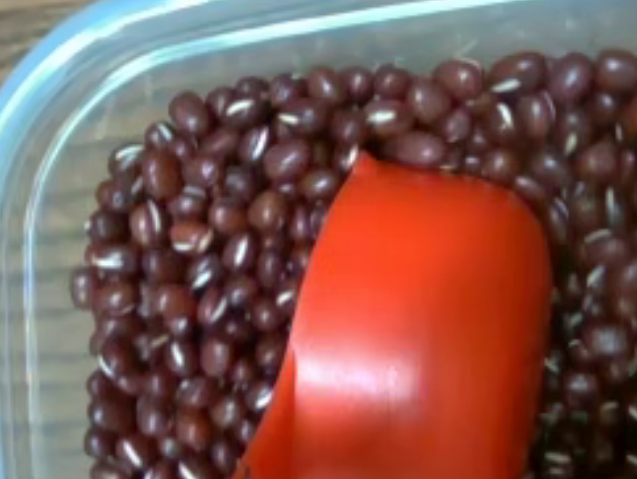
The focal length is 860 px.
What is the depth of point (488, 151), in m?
0.130
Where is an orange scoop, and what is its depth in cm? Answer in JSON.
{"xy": [393, 438], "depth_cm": 11.1}
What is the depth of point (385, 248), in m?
0.116
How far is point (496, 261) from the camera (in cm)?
11.6
